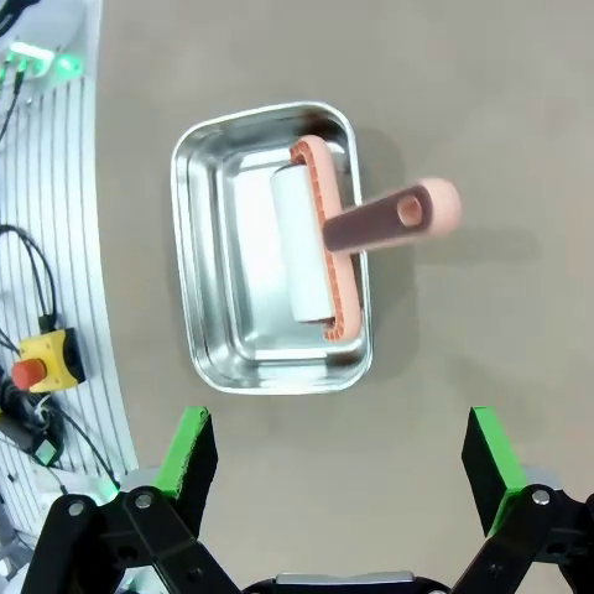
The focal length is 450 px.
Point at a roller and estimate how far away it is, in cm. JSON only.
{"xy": [318, 235], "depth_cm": 27.9}
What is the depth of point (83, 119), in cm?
50.2
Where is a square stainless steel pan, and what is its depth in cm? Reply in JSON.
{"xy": [250, 347], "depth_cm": 34.2}
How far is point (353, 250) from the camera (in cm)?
24.3
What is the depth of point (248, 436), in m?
0.359
